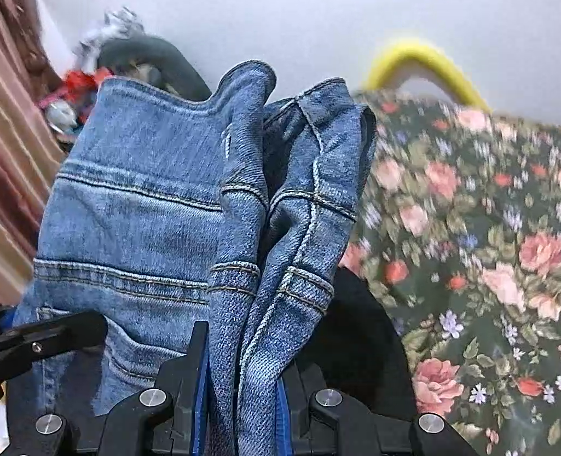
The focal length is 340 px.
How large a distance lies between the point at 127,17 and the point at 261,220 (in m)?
1.634

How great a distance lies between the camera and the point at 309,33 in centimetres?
114.4

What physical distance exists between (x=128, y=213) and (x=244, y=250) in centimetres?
7.6

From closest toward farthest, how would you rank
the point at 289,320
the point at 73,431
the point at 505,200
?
the point at 73,431 → the point at 289,320 → the point at 505,200

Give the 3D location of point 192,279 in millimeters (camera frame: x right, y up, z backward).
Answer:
(-36, -21, -137)

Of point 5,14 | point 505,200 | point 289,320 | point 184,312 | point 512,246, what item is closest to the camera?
point 289,320

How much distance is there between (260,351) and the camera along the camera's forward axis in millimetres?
92

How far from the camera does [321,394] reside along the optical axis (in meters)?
0.078

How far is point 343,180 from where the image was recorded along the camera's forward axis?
123 millimetres

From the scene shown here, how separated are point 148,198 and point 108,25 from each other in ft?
5.228

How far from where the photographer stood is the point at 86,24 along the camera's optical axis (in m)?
1.361

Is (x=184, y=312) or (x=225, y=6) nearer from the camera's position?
(x=184, y=312)

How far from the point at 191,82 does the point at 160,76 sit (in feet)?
0.463

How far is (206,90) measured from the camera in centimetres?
138.8

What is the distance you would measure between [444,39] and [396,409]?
4.006ft

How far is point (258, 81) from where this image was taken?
14.8 centimetres

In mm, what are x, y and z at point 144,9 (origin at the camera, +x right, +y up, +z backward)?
(-588, 1040, -1246)

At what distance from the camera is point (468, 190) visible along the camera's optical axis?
36.8 centimetres

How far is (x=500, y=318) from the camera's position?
229 millimetres

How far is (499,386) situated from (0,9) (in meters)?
2.228

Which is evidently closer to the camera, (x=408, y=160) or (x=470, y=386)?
(x=470, y=386)

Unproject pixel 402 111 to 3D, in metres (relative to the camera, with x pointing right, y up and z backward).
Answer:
(0.190, 0.177, -0.474)

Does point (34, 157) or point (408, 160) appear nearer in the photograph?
point (408, 160)
